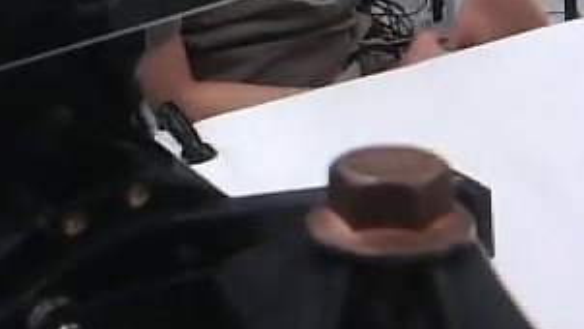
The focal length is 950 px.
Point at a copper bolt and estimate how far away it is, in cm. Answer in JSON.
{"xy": [389, 206], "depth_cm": 11.1}
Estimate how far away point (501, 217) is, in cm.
55.4
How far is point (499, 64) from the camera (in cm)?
72.5
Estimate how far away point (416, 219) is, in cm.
11.1
